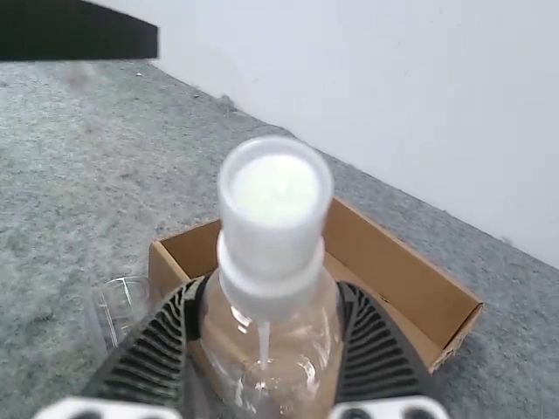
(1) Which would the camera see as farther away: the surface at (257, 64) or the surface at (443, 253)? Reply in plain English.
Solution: Measured from the camera, the farther of the surface at (257, 64) and the surface at (443, 253) is the surface at (257, 64).
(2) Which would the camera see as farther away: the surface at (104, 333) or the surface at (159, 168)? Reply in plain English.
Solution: Measured from the camera, the farther of the surface at (104, 333) and the surface at (159, 168) is the surface at (159, 168).
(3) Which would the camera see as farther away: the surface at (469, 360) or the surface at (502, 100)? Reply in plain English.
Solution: Measured from the camera, the farther of the surface at (469, 360) and the surface at (502, 100) is the surface at (502, 100).
